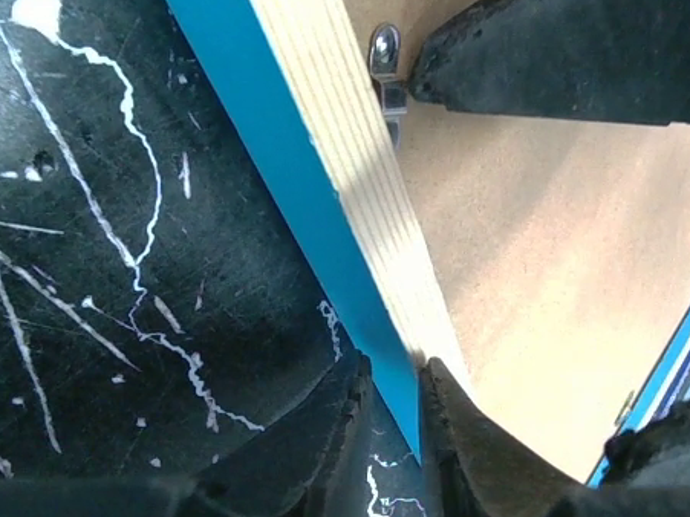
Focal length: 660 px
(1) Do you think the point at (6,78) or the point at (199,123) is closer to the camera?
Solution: the point at (6,78)
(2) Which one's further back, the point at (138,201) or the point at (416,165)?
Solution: the point at (416,165)
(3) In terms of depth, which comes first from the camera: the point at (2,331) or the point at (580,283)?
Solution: the point at (2,331)
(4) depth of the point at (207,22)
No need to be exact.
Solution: 4 in
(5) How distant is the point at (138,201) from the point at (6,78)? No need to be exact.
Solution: 1 in
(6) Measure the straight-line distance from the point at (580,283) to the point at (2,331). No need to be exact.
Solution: 7 in
